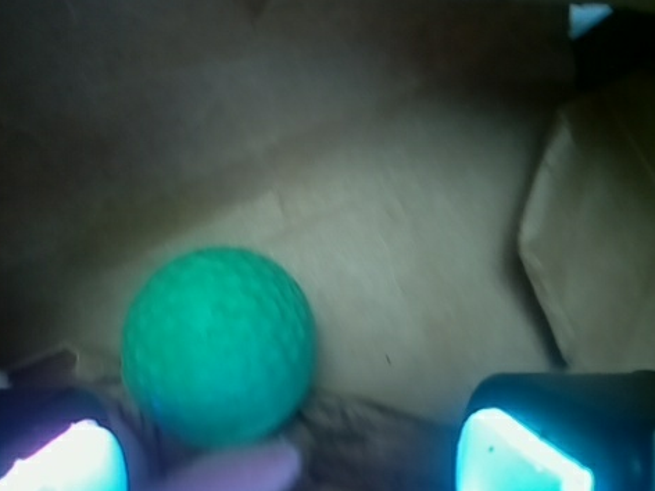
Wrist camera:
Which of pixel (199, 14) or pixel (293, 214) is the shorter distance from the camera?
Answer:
pixel (199, 14)
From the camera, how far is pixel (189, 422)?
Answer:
77 mm
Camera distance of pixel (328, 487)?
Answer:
105 mm
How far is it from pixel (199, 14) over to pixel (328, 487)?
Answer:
108 mm
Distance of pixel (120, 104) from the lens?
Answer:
95 mm
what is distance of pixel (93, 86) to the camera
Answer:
89 mm
